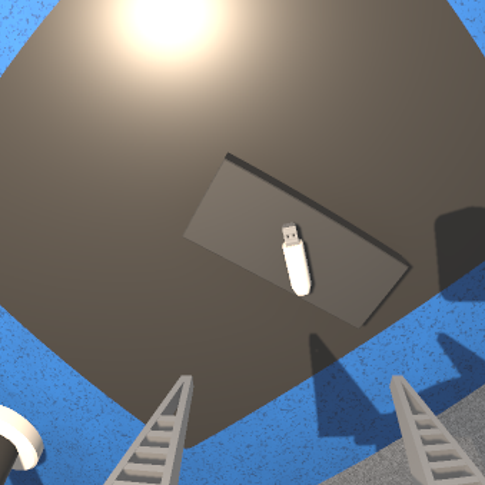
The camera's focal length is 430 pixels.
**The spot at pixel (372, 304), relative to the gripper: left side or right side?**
right

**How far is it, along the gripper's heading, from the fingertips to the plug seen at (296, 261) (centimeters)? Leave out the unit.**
12

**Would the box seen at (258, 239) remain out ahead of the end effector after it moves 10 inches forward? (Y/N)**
N.

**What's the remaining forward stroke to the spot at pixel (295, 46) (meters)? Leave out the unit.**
0.16

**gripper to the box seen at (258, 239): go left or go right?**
left

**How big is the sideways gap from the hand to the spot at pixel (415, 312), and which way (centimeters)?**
right: 10

